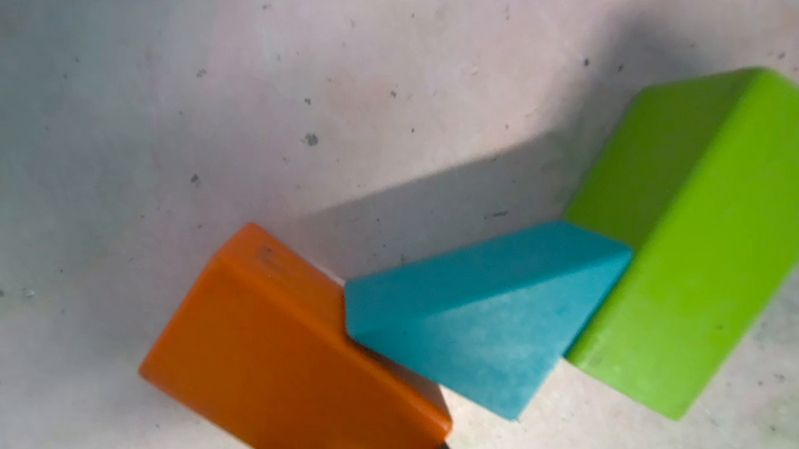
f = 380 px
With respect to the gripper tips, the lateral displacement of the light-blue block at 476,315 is 2 cm to the right.
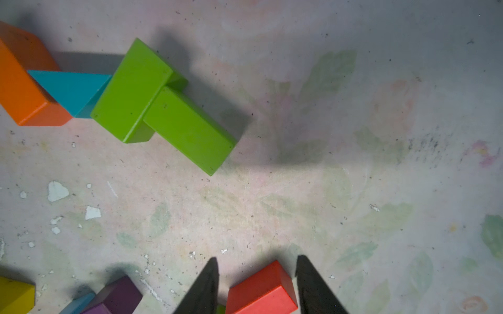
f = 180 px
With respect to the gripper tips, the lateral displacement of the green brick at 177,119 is 5 cm to the left.
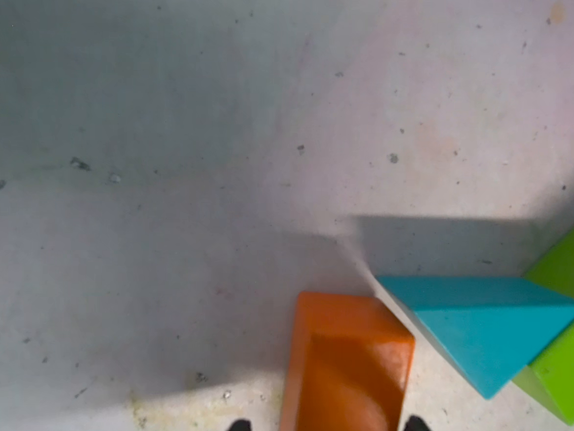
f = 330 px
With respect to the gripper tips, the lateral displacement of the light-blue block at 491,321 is 5 cm to the right.
